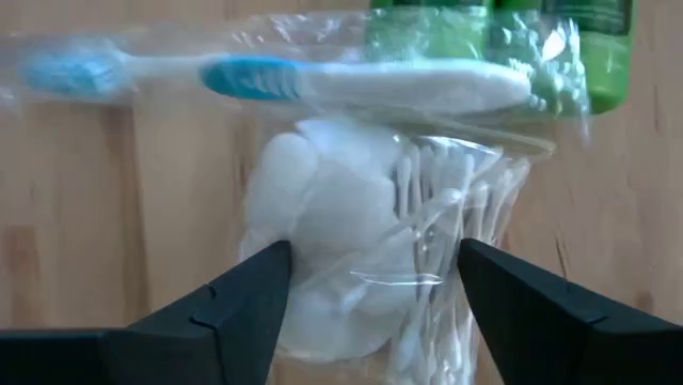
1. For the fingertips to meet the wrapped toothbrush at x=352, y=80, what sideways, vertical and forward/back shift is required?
Approximately 0.9cm to the left, 5.1cm up and 0.2cm back.
